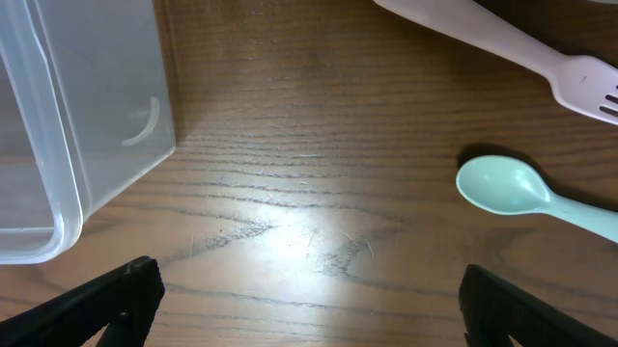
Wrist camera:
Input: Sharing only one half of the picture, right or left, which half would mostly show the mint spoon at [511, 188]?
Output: right
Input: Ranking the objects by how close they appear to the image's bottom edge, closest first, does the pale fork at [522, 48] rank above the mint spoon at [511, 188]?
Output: no
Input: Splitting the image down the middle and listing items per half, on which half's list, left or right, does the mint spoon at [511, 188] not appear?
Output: left
